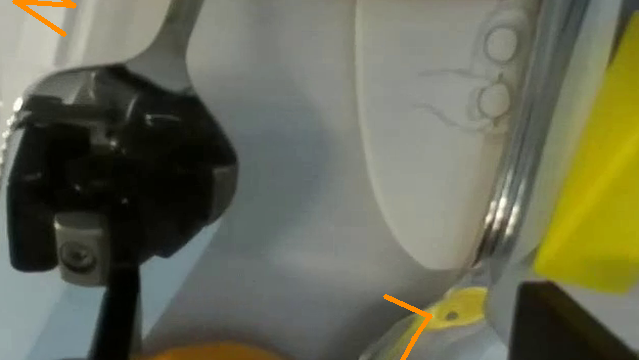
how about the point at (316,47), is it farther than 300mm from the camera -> No
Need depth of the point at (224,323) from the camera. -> Approximately 191mm
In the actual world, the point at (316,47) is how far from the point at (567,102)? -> Approximately 61mm
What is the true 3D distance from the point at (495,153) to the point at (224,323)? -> Approximately 80mm
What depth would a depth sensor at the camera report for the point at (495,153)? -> Approximately 197mm
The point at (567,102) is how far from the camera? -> Approximately 192mm
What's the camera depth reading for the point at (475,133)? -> Approximately 193mm
